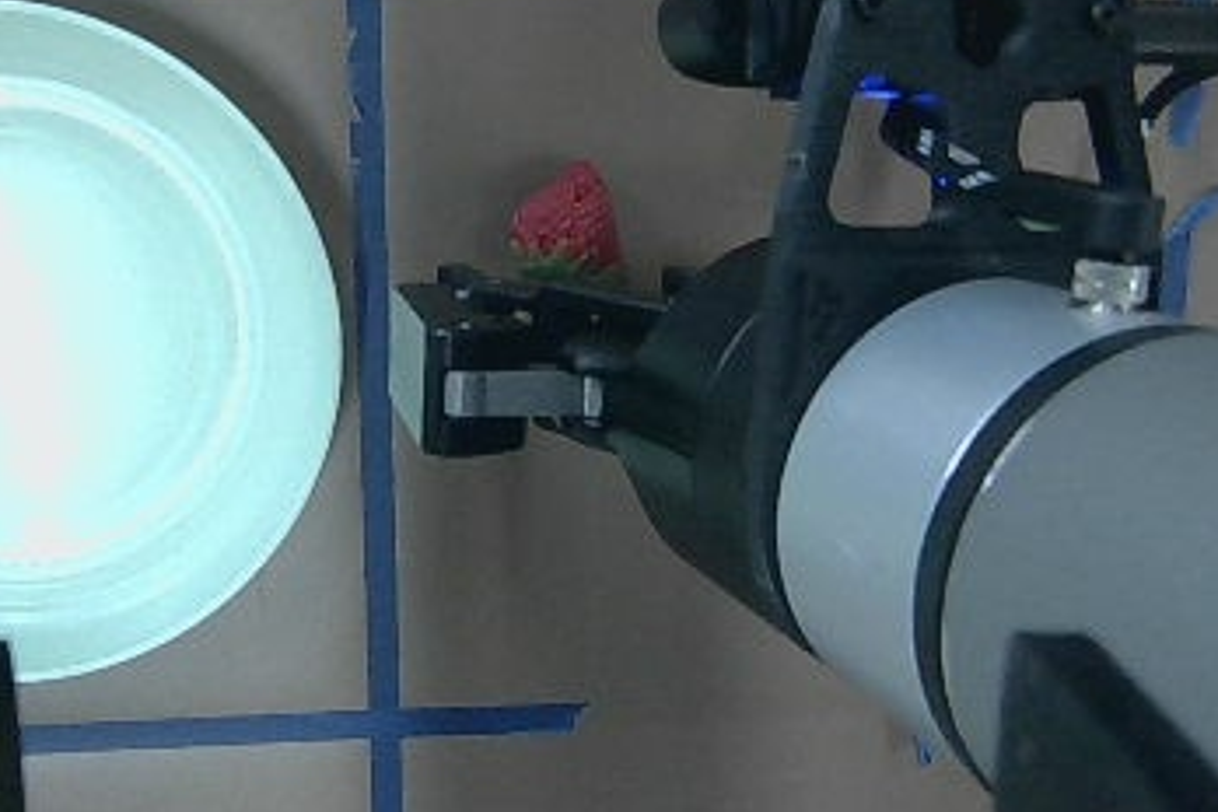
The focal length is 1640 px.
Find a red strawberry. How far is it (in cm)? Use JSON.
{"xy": [565, 225], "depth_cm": 46.1}
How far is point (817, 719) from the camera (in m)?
0.514
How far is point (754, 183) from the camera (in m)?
0.476
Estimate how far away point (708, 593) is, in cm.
50.4
